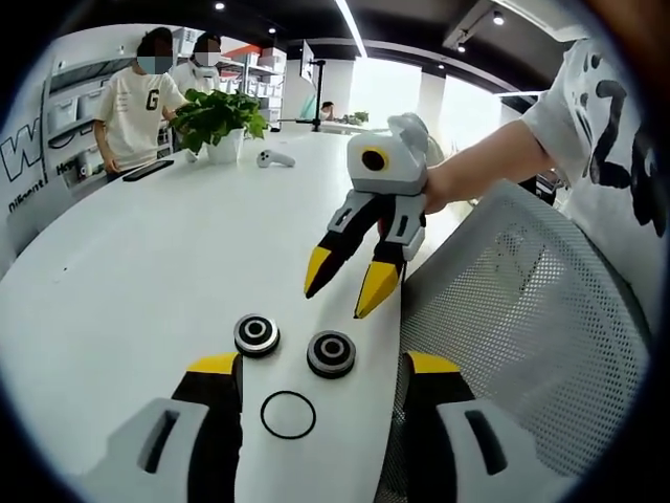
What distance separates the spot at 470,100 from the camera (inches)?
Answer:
The spot at 470,100 sits about 130.8 inches away.
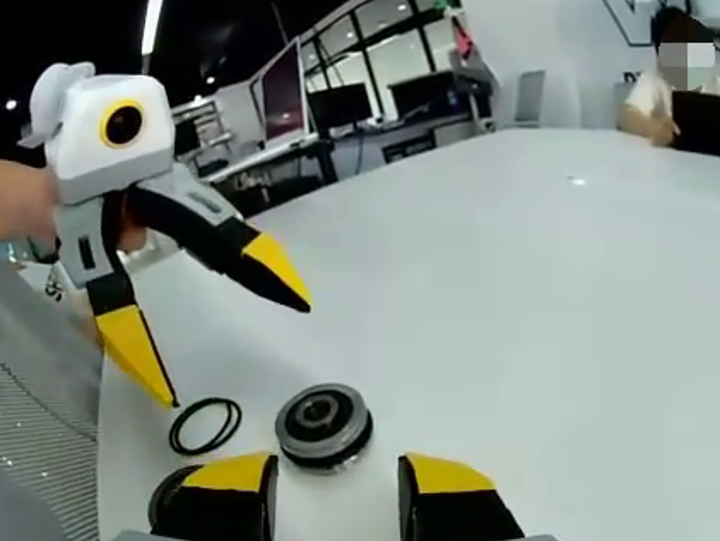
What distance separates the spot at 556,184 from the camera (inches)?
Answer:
The spot at 556,184 sits about 17.2 inches away.
